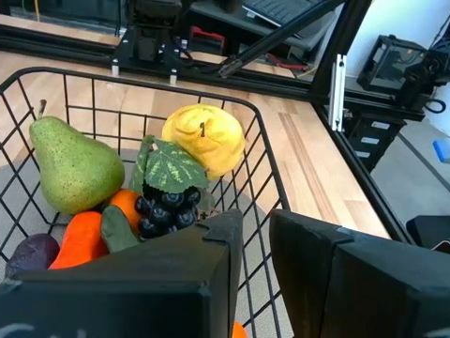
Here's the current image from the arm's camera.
<question>If a card slides sideways across the lens and the green pear is still visible after the yellow fruit near 201,127 is hidden, which side did the card come from, right or left?
A) left B) right</question>
<answer>B)</answer>
<question>Putting the yellow fruit near 201,127 into the spot the green pear currently occupies means moving it which way in the image, right or left?
A) right B) left</question>
<answer>B)</answer>
